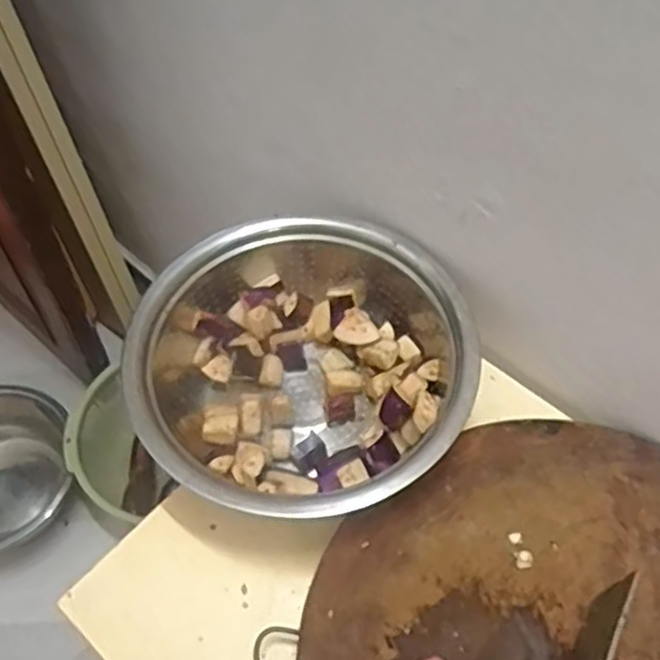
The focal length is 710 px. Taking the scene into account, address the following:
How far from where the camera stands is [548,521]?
1.797 ft

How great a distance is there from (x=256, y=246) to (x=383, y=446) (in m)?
0.224

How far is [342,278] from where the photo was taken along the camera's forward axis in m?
0.688

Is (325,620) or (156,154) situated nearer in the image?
(325,620)

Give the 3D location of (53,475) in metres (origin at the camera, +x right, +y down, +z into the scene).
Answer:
(-0.440, 0.232, 1.124)

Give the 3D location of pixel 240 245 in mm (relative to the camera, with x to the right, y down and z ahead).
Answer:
(-83, -78, 657)

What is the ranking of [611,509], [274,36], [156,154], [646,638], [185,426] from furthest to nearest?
[156,154]
[274,36]
[185,426]
[611,509]
[646,638]

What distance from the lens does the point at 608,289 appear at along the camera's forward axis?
536 millimetres

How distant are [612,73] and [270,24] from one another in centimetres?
90.5

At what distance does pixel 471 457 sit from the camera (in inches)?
22.67

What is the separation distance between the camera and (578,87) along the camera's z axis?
0.449m

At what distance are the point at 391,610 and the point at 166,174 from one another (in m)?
1.091

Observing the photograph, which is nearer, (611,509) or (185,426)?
(611,509)

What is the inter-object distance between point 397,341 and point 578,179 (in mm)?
222

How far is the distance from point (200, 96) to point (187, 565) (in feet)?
3.197

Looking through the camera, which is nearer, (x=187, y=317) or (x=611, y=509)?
(x=611, y=509)

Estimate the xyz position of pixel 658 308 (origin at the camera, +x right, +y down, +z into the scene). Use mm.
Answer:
(235, -16, 505)

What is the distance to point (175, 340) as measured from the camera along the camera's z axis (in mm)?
654

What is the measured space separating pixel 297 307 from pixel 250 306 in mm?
47

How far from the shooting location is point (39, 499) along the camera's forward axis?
108.7 cm

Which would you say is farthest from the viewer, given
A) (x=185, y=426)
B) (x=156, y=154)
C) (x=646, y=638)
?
(x=156, y=154)

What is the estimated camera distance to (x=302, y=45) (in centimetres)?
123.2

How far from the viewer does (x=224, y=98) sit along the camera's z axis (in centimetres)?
129.3
